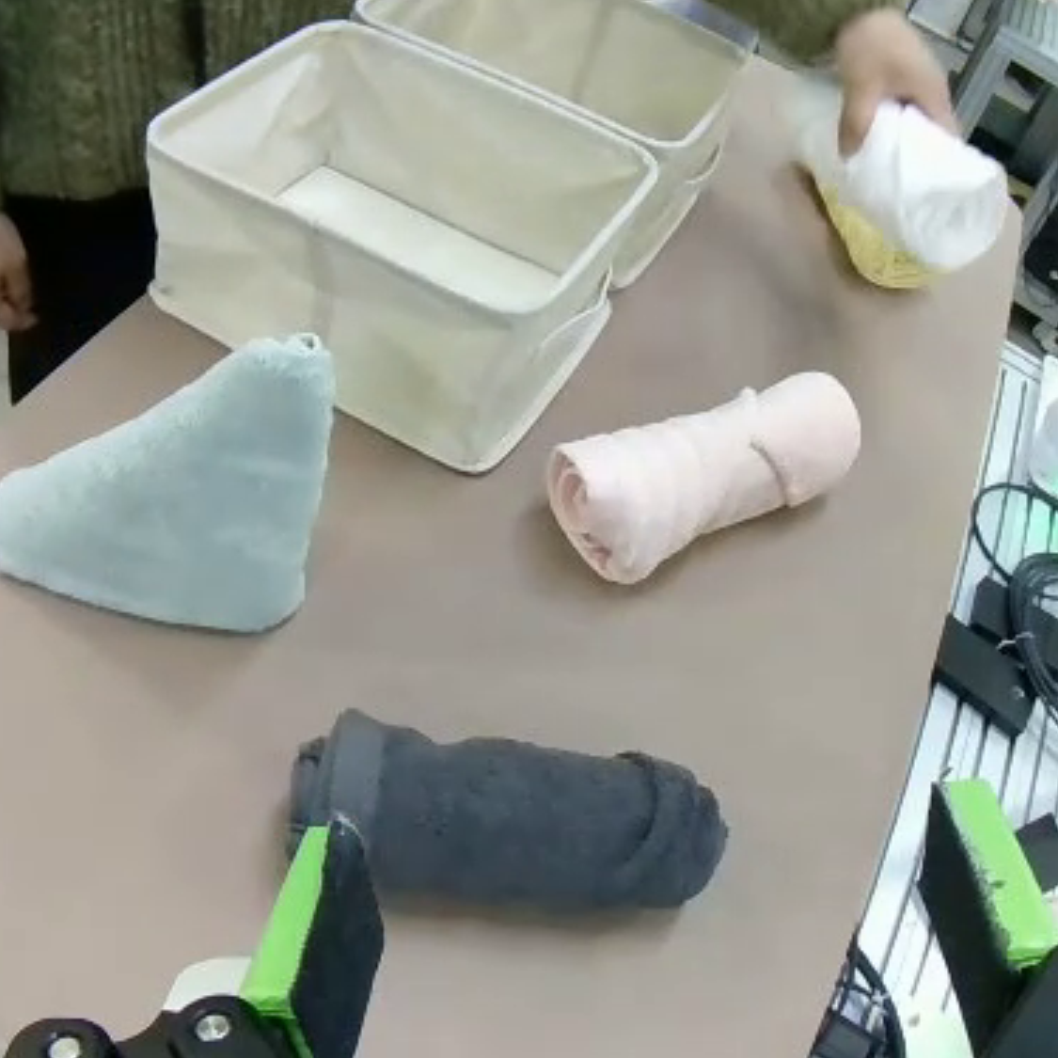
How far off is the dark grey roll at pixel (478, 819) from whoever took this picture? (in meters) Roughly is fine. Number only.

0.44

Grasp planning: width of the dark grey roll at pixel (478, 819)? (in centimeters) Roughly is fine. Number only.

8

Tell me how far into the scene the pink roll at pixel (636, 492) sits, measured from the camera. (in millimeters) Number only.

574

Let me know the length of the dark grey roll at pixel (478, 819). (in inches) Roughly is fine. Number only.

8

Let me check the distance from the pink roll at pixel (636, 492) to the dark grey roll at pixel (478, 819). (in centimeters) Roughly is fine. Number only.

22

